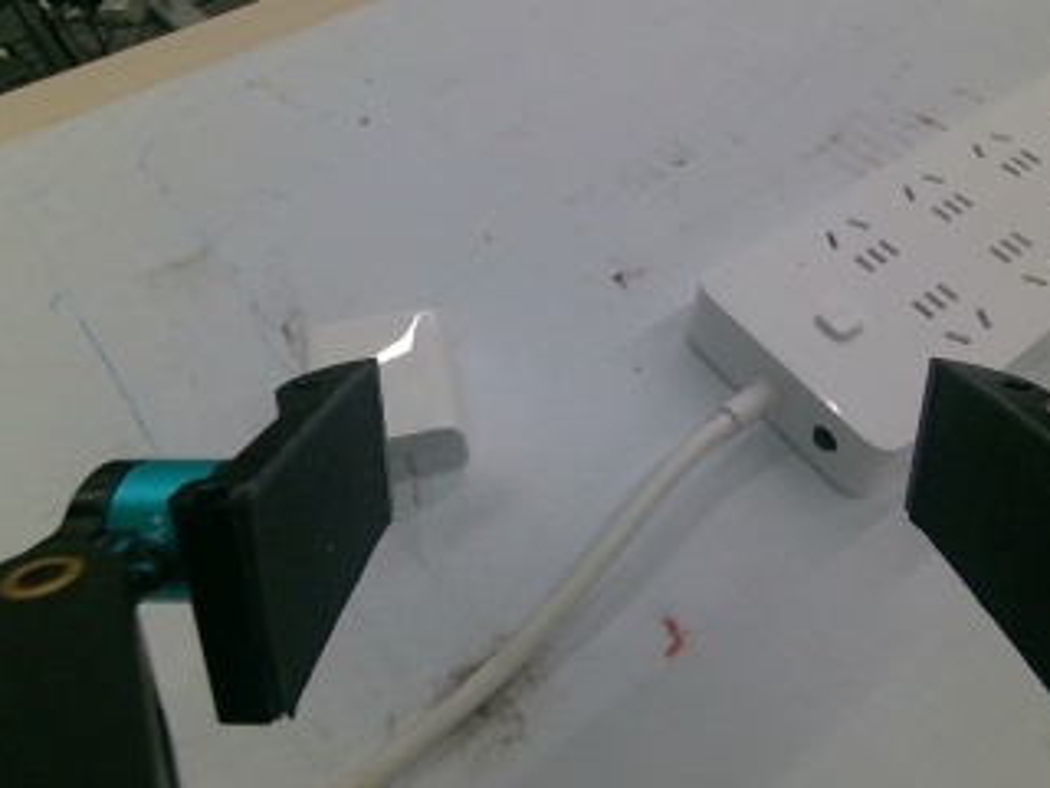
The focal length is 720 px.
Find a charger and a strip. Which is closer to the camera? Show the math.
Charger: pixel (398, 385), depth: about 22.1 cm
Strip: pixel (956, 247), depth: about 24.8 cm
Compare the depths: 22.1 < 24.8
Closer: charger
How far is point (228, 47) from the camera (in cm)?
37.3
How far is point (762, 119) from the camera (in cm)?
33.6
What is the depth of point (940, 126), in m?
0.34
